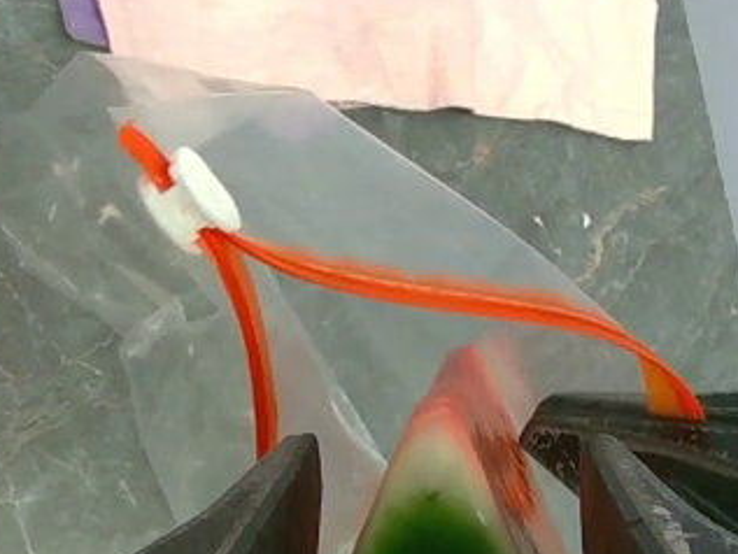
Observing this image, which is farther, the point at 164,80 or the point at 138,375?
the point at 164,80

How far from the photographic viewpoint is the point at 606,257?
1.936 feet

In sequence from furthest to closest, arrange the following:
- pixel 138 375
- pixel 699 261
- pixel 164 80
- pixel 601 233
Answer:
pixel 699 261
pixel 601 233
pixel 164 80
pixel 138 375

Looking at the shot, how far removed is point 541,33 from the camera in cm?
56.7

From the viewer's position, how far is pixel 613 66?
612 mm

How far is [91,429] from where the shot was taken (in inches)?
14.46

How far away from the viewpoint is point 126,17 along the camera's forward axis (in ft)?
1.33

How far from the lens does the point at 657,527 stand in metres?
0.10

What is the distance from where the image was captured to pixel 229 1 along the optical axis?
1.424 feet

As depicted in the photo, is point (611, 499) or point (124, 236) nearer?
point (611, 499)

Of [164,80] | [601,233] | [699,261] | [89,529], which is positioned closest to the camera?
[89,529]

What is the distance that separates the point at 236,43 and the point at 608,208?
0.28 m

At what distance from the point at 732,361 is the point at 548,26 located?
290 mm

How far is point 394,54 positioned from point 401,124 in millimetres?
36

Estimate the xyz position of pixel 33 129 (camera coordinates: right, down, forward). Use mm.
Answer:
(-131, -58, 377)

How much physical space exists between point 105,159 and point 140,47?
0.172 ft

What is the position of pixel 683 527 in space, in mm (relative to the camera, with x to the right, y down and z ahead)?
(36, 28, 99)

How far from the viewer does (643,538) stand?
95mm

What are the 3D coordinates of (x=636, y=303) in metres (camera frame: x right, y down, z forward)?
(0.181, 0.018, 0.602)

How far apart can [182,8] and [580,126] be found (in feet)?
0.91

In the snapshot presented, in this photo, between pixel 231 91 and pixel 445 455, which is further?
pixel 231 91

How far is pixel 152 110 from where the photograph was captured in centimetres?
40.3

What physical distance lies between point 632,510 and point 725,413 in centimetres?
9.2
